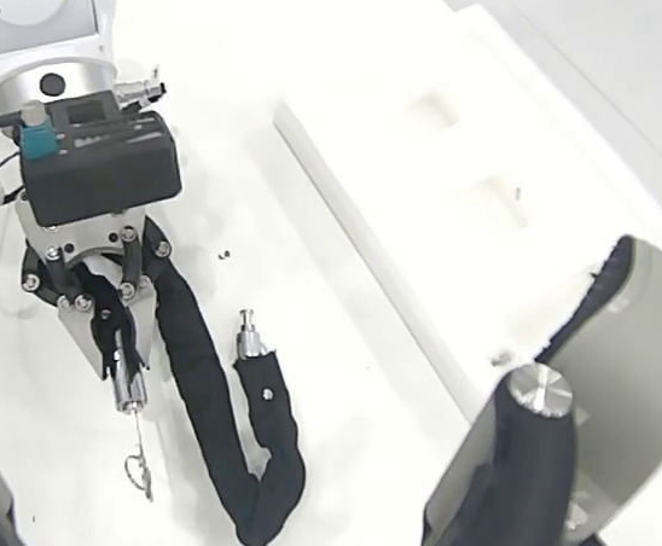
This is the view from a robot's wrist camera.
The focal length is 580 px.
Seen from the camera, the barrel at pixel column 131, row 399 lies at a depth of 0.330 metres.
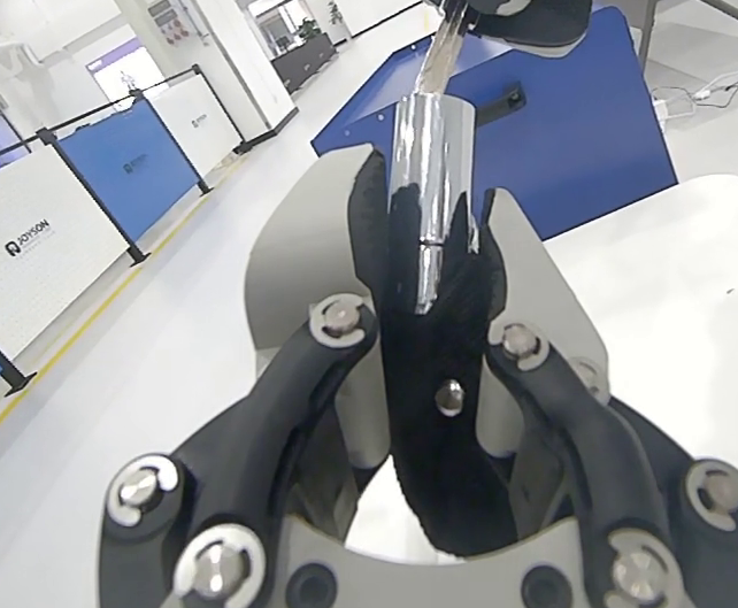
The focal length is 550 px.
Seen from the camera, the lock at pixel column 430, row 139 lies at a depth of 0.124 metres.
